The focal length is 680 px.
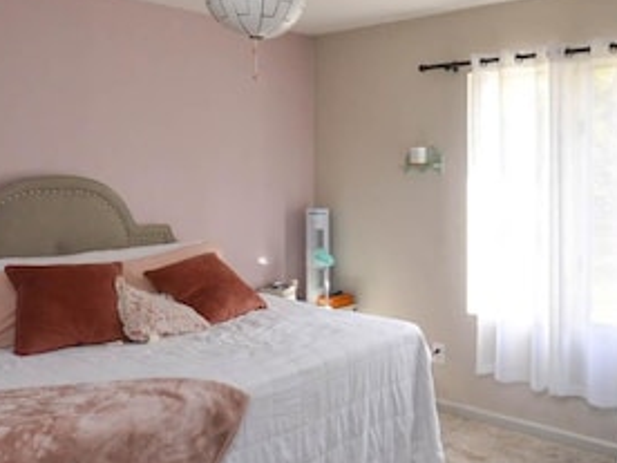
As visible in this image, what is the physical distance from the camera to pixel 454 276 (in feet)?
13.7

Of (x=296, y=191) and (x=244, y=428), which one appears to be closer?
(x=244, y=428)

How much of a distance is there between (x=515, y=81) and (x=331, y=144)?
57.7 inches

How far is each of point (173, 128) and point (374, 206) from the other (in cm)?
140

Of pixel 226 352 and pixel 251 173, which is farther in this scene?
pixel 251 173

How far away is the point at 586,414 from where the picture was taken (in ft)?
12.0

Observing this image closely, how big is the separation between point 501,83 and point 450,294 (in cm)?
132

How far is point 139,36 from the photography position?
3.89m

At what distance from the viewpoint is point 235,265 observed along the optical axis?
446 centimetres

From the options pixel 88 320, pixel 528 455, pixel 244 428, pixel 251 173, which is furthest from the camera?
pixel 251 173

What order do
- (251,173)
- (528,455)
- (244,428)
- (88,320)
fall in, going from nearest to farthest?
(244,428) < (88,320) < (528,455) < (251,173)

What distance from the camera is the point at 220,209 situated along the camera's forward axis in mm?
4353

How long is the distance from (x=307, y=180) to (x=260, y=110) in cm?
64

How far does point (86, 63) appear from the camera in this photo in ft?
12.1

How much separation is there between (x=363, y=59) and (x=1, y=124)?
2.25 meters

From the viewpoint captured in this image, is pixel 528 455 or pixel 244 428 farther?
pixel 528 455

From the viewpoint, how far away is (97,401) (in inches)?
90.3

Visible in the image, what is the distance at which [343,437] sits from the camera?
2860 mm

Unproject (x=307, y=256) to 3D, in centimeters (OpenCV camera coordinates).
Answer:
(1, 15, 474)

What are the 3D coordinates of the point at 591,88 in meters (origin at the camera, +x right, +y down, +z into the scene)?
(1.48, -0.75, 3.38)

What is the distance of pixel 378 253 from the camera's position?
4.54 metres

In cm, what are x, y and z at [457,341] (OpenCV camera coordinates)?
(92, 65, 419)

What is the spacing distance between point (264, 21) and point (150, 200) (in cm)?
212
